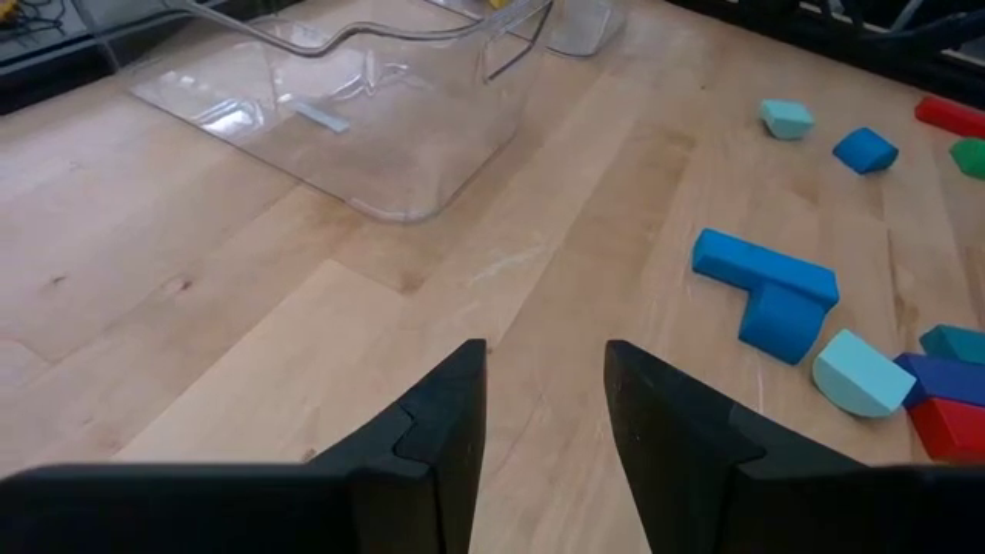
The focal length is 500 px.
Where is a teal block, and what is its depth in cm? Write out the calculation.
Pixel: (859, 379)
Edges: (840, 406), (879, 352)
Size in the image = sqrt((879 - 840)^2 + (406 - 352)^2) = 67 px
Real size ≈ 3.2 cm
Distance from the camera = focal length * real size / size in the image = 500 * 3.2 / 67 = 23.9 cm
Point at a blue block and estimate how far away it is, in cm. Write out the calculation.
Pixel: (867, 153)
Edges: (845, 136), (887, 168)
Size in the image = sqrt((887 - 845)^2 + (168 - 136)^2) = 53 px
Real size ≈ 3.9 cm
Distance from the camera = focal length * real size / size in the image = 500 * 3.9 / 53 = 36.8 cm
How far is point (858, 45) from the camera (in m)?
0.520
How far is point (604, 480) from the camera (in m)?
0.193
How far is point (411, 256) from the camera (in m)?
0.253
